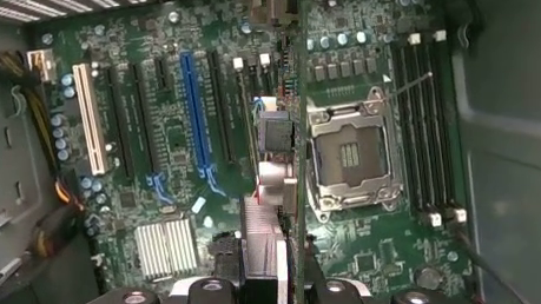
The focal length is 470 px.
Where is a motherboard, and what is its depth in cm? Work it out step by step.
Position in the image: (169, 93)
Edge pixels: (56, 152), (454, 112)
Apparent span = sqrt((454 - 56)^2 + (152 - 112)^2) = 400 px
Physical span ≈ 31.8 cm
Depth = focal length * physical span / apparent span = 470 * 31.8 / 400 = 37.4 cm
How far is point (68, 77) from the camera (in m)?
0.358
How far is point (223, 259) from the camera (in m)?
0.133
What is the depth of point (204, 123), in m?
0.367
